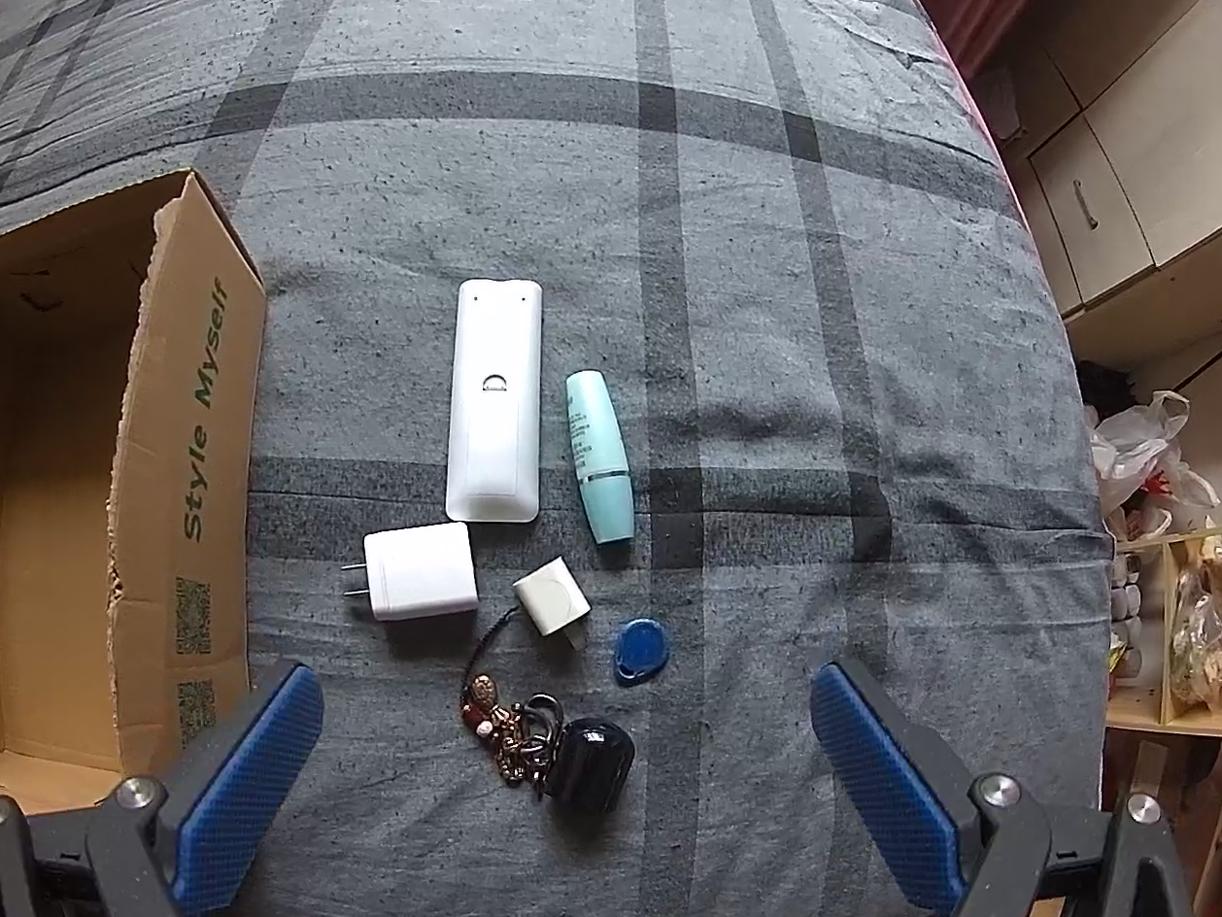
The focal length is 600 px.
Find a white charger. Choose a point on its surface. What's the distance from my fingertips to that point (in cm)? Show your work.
Where the fingertips would meet: at (576, 657), depth ≈ 12.9 cm
White charger: at (420, 571), depth ≈ 26.8 cm
Ahead = object depth - fingertip depth = 26.8 - 12.9 = 13.9 cm
Right of the fingertips ≈ -7.0 cm
Down from the fingertips ≈ 0.0 cm
Distance = √(ahead² + right² + down²) = √(13.9² + (-7.0)² + 0.0²) = 15.6 cm
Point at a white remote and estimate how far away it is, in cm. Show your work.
Location: (492, 401)
Opposite edges: (450, 400), (539, 402)
Apparent size = √((539 - 450)² + (402 - 400)²) = 89 px
True size ≈ 4.5 cm
Distance = focal length × true size / apparent size = 600 × 4.5 / 89 = 30.3 cm
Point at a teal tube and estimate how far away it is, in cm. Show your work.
Location: (599, 459)
Opposite edges: (585, 370), (614, 544)
Apparent size = √((614 - 585)² + (544 - 370)²) = 176 px
True size ≈ 8.8 cm
Distance = focal length × true size / apparent size = 600 × 8.8 / 176 = 30.0 cm
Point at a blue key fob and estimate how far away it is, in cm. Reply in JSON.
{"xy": [638, 651], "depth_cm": 28.6}
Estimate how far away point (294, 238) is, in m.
0.312
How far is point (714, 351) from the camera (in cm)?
32.6
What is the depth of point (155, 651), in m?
0.178
